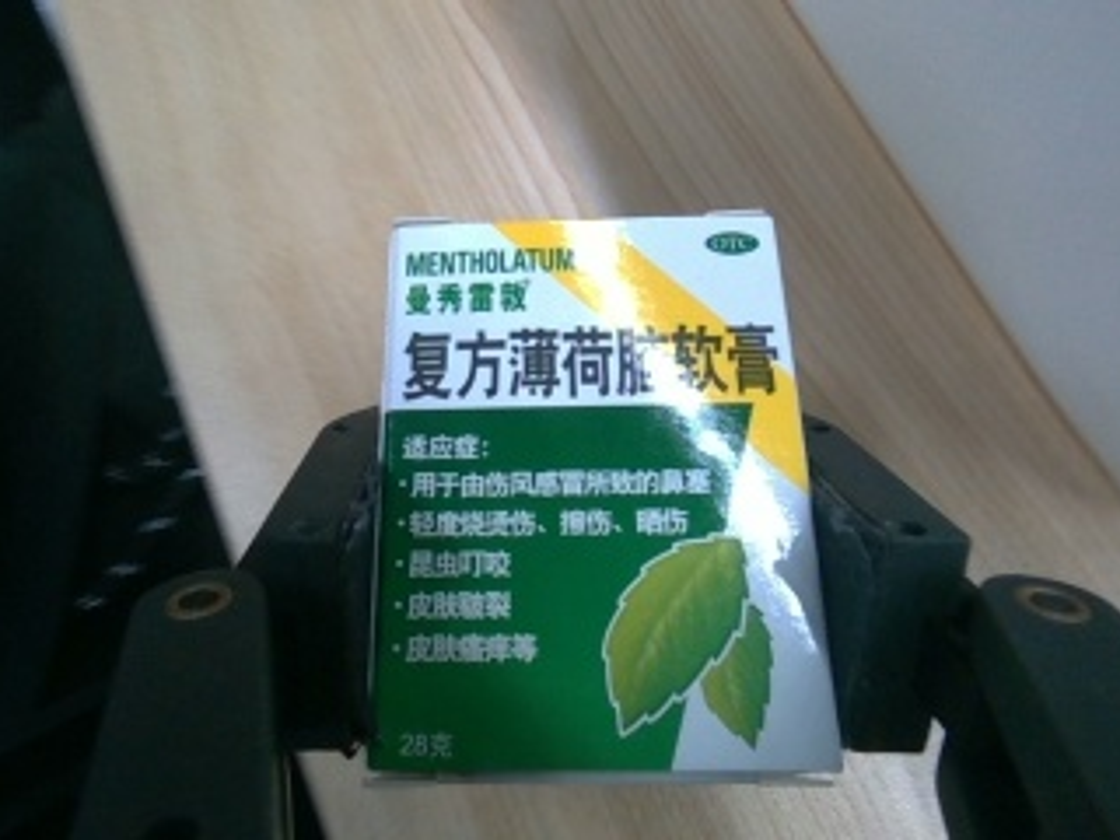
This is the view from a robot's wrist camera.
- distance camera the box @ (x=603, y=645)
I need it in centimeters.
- Its depth is about 8.1 cm.
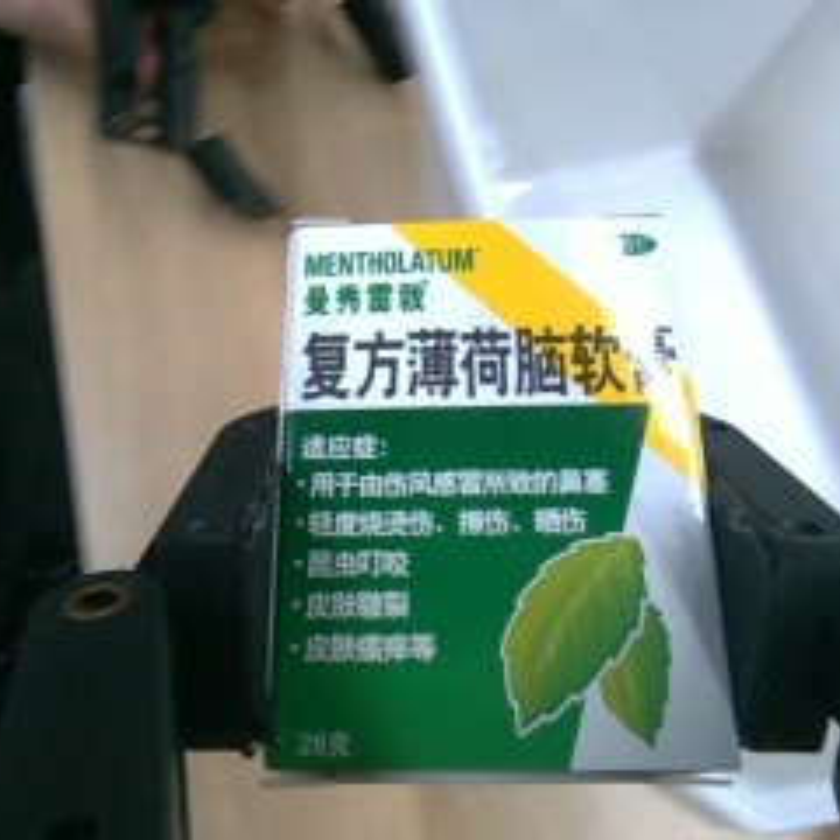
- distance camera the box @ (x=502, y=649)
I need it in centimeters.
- Its depth is about 8.2 cm.
